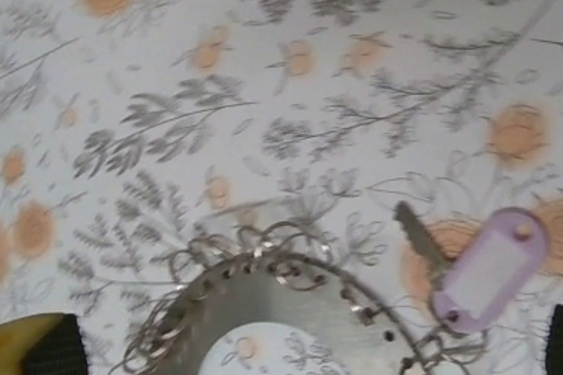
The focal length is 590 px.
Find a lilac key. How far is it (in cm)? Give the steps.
Location: (483, 268)
Edges: (448, 320), (535, 219)
Span in the image = √((535 - 448)² + (320 - 219)²) = 133 px
True span ≈ 4.9 cm
Distance from the camera = focal length · true span / span in the image = 590 · 4.9 / 133 = 21.7 cm
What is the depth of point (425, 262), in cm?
22.1
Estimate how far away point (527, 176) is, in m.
0.208
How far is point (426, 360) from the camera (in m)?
0.219
